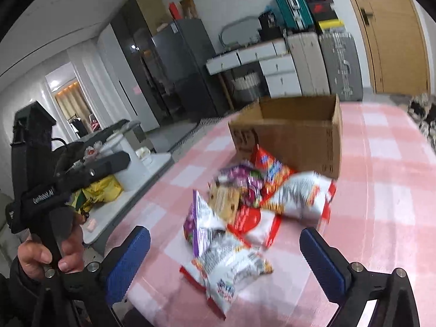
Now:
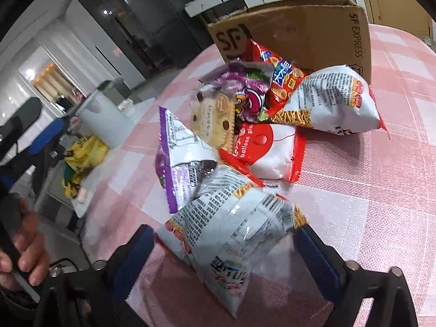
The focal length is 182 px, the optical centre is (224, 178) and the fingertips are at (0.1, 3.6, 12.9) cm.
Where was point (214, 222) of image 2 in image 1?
[222, 262]
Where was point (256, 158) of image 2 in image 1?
[248, 230]
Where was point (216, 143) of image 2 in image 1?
[225, 217]
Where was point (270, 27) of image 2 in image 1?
[271, 136]
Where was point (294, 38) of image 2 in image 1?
[286, 145]
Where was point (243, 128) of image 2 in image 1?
[243, 210]
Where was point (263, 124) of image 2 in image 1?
[255, 210]
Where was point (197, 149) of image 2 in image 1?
[213, 221]
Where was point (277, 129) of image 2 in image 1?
[264, 214]
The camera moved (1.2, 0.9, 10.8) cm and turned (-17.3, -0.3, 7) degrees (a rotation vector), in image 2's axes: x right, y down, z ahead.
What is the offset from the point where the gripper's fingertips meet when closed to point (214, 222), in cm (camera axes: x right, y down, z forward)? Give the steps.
Match in image 1: (222, 262)
Lens distortion: too large to triangulate
Estimated depth ≈ 10.1 cm
Right of the camera = (x - centre x) * depth / focal length = (214 - 224) * 10.1 / 182 = -0.6 cm
Down from the camera = (y - centre y) * depth / focal length = (222 - 178) * 10.1 / 182 = 2.4 cm
From the fingertips = (right, down, depth) - fingertips = (-0.6, 2.4, 10.1) - (0.1, 3.6, 12.9) = (-0.7, -1.2, -2.8) cm
Is that point where the fingertips would close? no
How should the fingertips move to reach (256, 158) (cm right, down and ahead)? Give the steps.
Match in image 1: (248, 230)
Lens distortion: too large to triangulate
Estimated depth ≈ 15.0 cm
Right of the camera = (x - centre x) * depth / focal length = (256 - 224) * 15.0 / 182 = 2.6 cm
Down from the camera = (y - centre y) * depth / focal length = (158 - 178) * 15.0 / 182 = -1.6 cm
From the fingertips = (right, down, depth) - fingertips = (2.6, -1.6, 15.0) - (0.1, 3.6, 12.9) = (2.5, -5.2, 2.1) cm
Is that point where the fingertips would close? no
